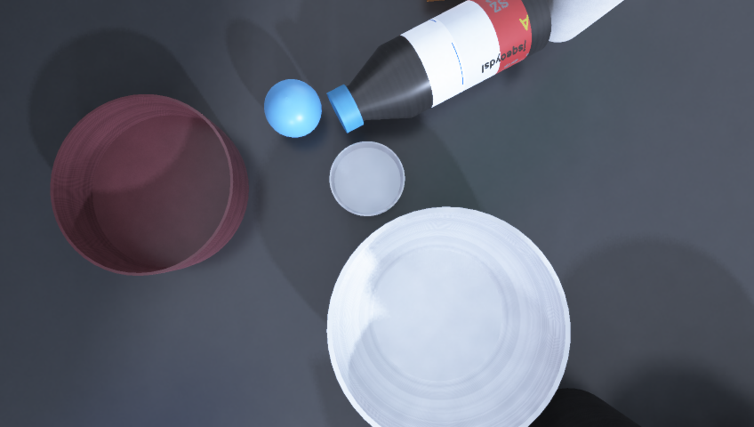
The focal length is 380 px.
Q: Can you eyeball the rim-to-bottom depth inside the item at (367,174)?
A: 8 millimeters
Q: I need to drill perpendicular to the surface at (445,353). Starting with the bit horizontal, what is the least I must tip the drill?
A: 90°
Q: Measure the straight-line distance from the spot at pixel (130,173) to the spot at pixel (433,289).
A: 241 millimeters
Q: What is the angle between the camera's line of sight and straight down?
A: 4°
